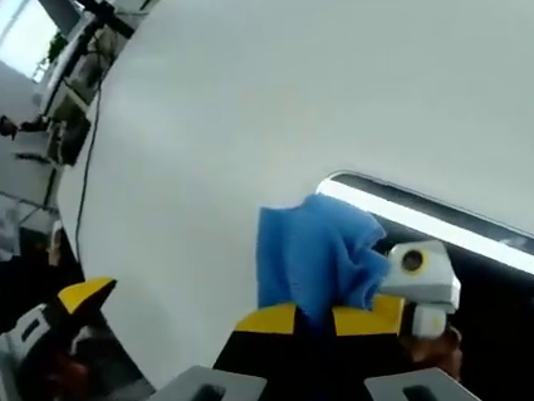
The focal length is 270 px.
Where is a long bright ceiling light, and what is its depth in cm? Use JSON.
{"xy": [396, 213], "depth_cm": 13.0}
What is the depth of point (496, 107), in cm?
12.2
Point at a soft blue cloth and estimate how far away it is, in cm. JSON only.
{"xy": [318, 262], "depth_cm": 10.1}
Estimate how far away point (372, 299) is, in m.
0.10
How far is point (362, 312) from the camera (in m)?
0.09
